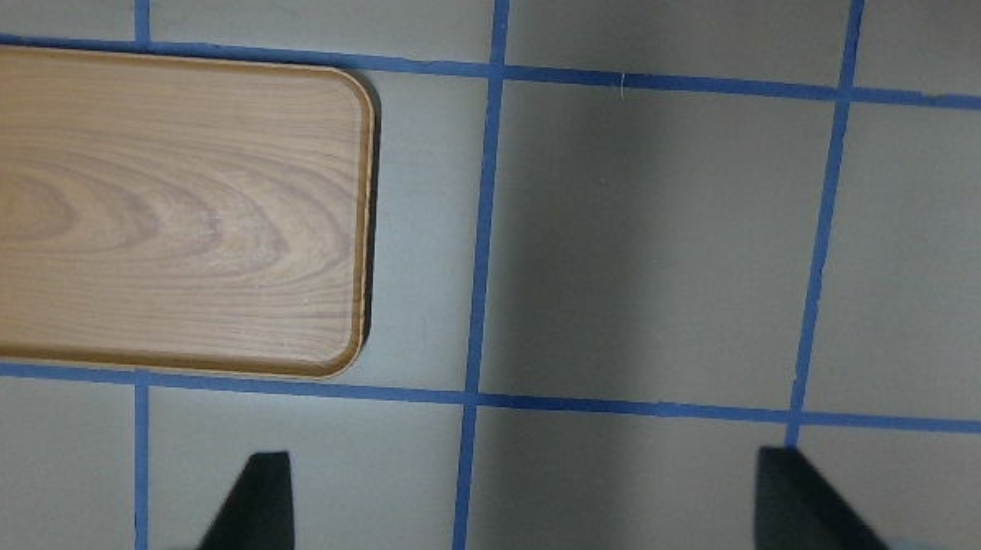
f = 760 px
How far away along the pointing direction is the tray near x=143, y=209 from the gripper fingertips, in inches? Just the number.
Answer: 14.8
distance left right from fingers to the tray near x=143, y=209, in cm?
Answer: left 23.5
